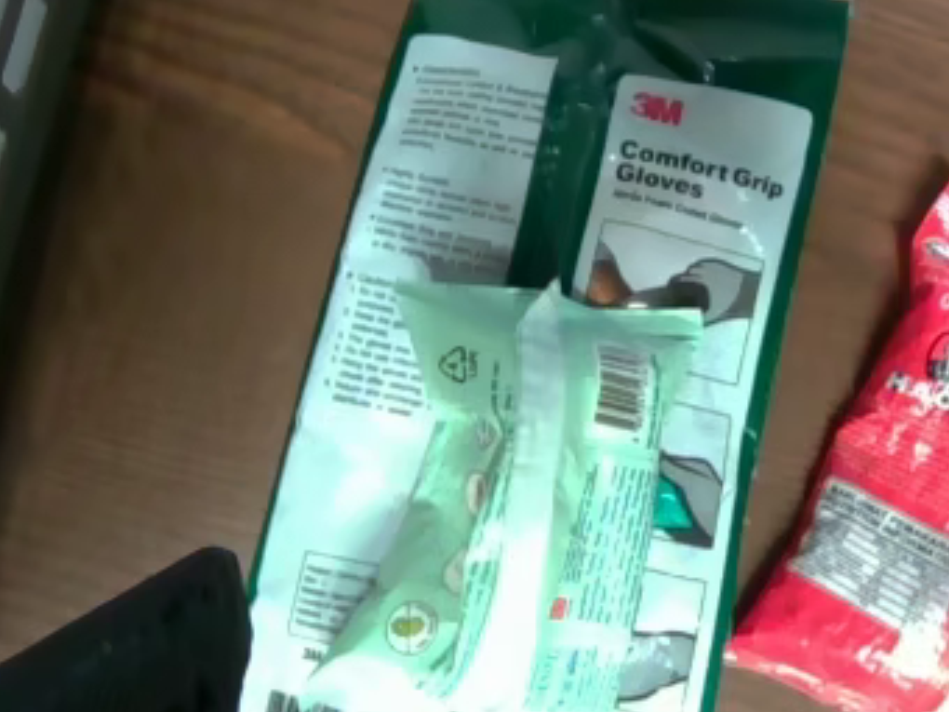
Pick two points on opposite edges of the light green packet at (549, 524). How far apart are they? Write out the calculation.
Real size ≈ 6.8 cm
Opposite edges: (411, 492), (647, 547)
Apparent size = √((647 − 411)² + (547 − 492)²) = 242 px
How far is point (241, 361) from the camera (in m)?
0.268
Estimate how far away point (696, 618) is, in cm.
25.1
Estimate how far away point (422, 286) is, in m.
0.244
